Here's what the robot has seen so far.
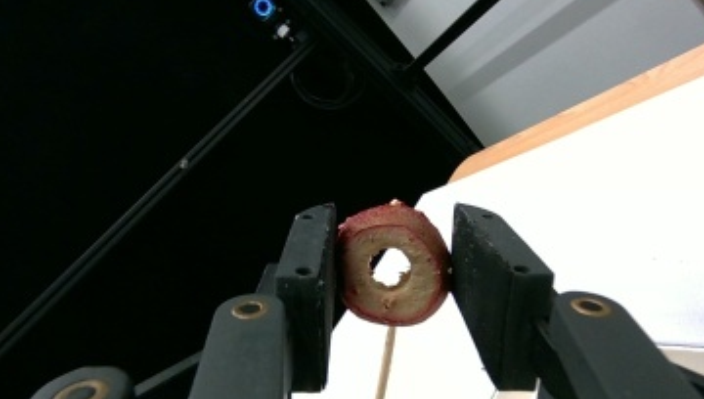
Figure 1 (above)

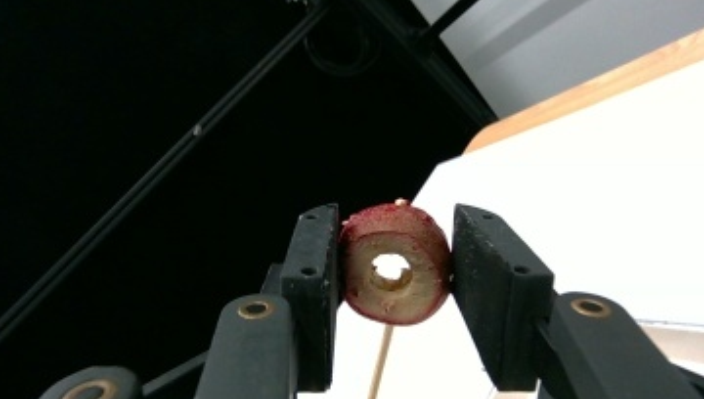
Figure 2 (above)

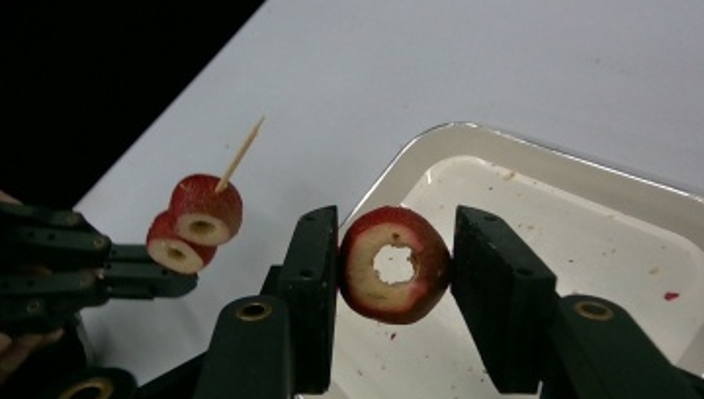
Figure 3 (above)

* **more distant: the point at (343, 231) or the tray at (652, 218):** point at (343, 231)
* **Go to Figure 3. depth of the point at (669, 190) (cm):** 14.5
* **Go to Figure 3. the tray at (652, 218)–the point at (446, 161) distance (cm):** 9.7
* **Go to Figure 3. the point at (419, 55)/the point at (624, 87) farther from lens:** point at (419, 55)
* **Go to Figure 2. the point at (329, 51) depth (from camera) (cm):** 143.2
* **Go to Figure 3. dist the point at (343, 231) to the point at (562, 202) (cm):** 11.3
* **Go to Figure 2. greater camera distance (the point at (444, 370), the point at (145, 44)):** point at (145, 44)
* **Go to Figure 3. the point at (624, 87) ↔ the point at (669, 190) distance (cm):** 7.3
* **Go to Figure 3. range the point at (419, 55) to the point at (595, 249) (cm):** 17.9
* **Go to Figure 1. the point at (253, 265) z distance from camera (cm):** 131.0
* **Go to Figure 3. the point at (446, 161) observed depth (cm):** 22.6
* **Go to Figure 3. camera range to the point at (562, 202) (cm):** 18.1
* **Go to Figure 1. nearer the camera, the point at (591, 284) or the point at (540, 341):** point at (540, 341)
